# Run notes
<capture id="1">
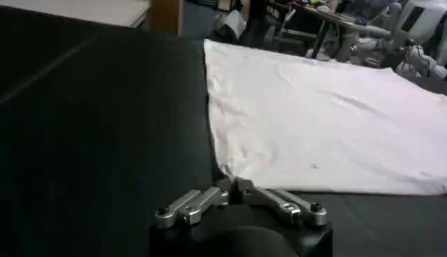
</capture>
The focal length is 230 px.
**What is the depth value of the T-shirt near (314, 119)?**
14.7in

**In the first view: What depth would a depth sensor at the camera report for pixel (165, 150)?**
10.4in

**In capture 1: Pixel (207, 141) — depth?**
11.4in

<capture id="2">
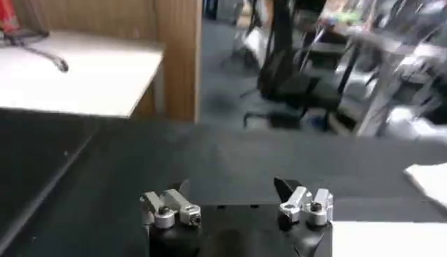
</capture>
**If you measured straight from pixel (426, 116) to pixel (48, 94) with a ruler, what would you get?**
97.7in

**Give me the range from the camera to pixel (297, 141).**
17.6in

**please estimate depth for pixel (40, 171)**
12.8in

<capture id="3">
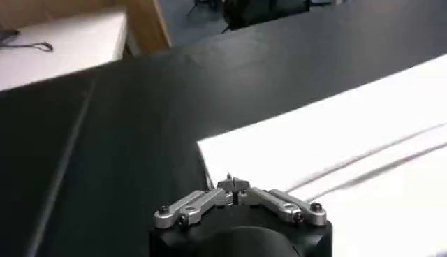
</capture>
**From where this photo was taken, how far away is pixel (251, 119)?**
13.7in

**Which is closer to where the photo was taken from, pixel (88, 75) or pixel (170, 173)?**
pixel (170, 173)

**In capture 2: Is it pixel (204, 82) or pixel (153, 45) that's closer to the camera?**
pixel (153, 45)

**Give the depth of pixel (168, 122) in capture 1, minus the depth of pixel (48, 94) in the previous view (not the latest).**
-8.6in

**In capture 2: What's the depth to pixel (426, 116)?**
74.1in

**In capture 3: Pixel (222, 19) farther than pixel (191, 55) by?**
97.8in

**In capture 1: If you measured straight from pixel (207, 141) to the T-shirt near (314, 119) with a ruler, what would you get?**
7.5in

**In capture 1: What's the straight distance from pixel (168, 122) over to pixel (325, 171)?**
8.1in

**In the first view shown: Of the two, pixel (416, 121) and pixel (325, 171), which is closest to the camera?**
pixel (325, 171)

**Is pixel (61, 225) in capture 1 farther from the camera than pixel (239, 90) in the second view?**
no

